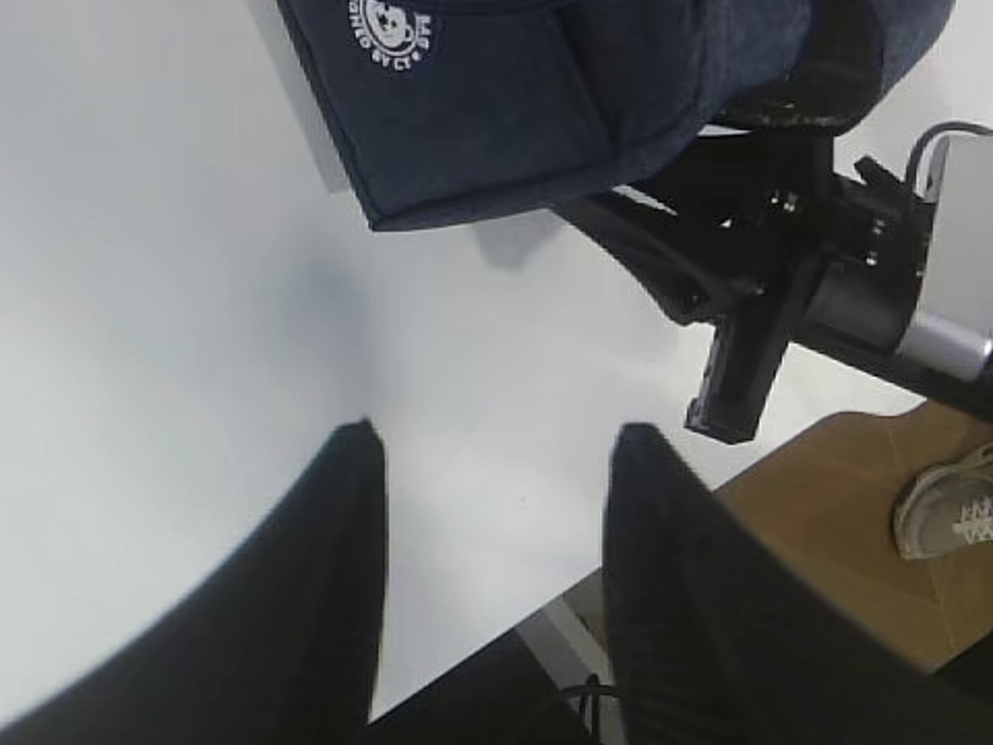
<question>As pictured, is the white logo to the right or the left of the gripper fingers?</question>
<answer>Left</answer>
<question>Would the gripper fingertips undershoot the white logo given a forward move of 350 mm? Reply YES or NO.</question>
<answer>NO</answer>
